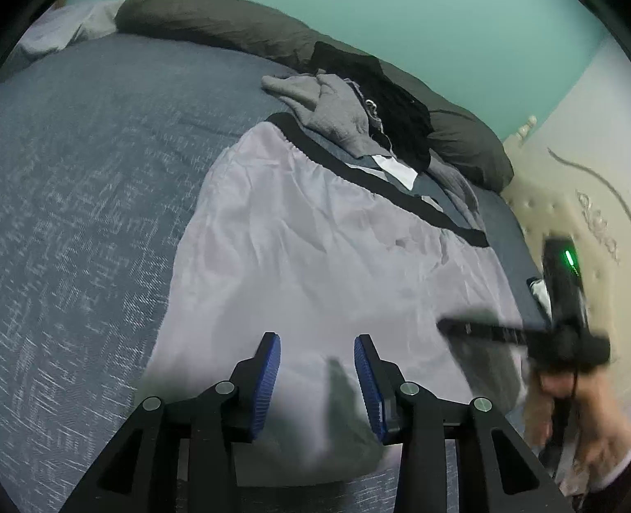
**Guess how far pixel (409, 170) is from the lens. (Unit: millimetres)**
495 mm

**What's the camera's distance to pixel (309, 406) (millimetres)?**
117 mm

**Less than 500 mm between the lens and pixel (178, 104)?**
yep

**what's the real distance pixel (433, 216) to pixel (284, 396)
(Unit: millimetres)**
303 mm

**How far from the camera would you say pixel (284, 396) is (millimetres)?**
114 mm

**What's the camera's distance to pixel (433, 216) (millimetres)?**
323 mm

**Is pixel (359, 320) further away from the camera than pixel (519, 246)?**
nope

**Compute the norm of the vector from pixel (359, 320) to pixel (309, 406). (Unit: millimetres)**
71 mm

